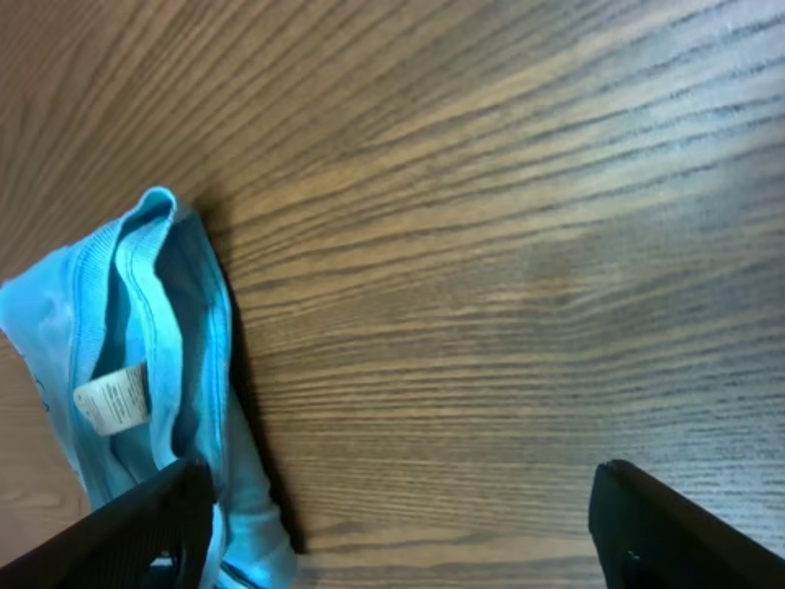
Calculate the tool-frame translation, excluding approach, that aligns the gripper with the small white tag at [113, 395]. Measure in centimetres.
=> left: 13.8, down: 7.8
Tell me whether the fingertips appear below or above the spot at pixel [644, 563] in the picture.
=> above
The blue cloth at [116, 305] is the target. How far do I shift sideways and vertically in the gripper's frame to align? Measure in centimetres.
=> left: 13.7, down: 4.0
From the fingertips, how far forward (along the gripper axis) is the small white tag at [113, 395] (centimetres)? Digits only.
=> 13.5
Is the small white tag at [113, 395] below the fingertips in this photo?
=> no
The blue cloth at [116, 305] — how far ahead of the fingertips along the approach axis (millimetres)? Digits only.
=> 155
